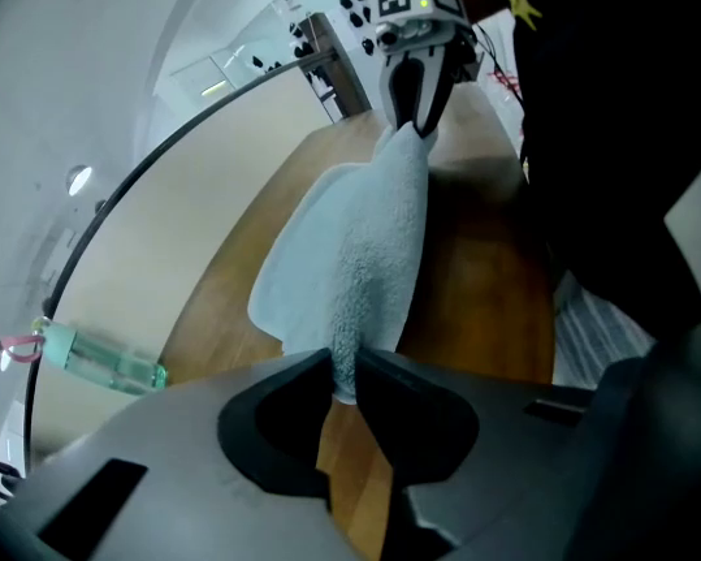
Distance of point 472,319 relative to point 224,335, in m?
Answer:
0.326 m
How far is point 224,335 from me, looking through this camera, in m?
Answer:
0.272 m
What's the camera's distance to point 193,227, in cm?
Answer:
37.1 cm
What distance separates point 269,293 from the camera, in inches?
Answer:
10.3 in
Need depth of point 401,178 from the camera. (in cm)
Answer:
13.8 cm
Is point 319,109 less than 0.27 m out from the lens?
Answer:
no
